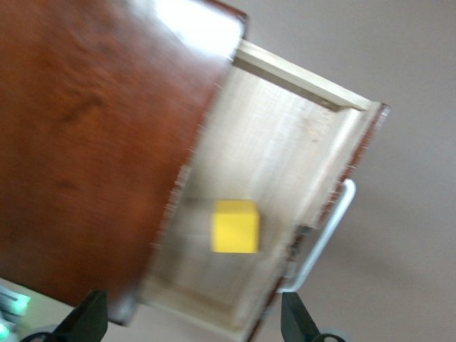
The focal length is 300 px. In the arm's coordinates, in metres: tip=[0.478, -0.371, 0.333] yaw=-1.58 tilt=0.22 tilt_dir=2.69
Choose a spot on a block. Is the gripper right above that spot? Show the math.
Block: at (235, 218)
Where the gripper would land: (221, 187)
Offset right in the image ≈ 0.019 m
Offset up in the image ≈ -0.021 m
Image right, in the arm's axes = (cos(yaw), sin(yaw)) = (cos(-1.58), sin(-1.58)) = (-0.009, -1.000)
Image up, in the arm's axes = (-sin(yaw), cos(yaw)) = (1.000, -0.009)
Move = offset right × image right + offset up × image up = 0.019 × (-0.009, -1.000) + (-0.021) × (1.000, -0.009) = (-0.021, -0.019) m
Goal = tip + move = (0.478, -0.371) + (-0.021, -0.019) = (0.457, -0.390) m
Distance to move = √((-0.021)² + (-0.019)²) = 0.028 m
Lined up (within 0.02 m)? 0.028 ≥ 0.02, so no
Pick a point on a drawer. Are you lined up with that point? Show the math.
Drawer: at (286, 133)
Where the gripper would land: (221, 187)
Offset right in the image ≈ 0.077 m
Offset up in the image ≈ 0.066 m
Image right, in the arm's axes = (cos(yaw), sin(yaw)) = (cos(-1.58), sin(-1.58)) = (-0.009, -1.000)
Image up, in the arm's axes = (-sin(yaw), cos(yaw)) = (1.000, -0.009)
Move = offset right × image right + offset up × image up = 0.077 × (-0.009, -1.000) + 0.066 × (1.000, -0.009) = (0.065, -0.078) m
Goal = tip + move = (0.478, -0.371) + (0.065, -0.078) = (0.543, -0.449) m
Distance to move = √(0.065² + (-0.078)²) = 0.102 m
Lined up (within 0.02 m)? 0.102 ≥ 0.02, so no
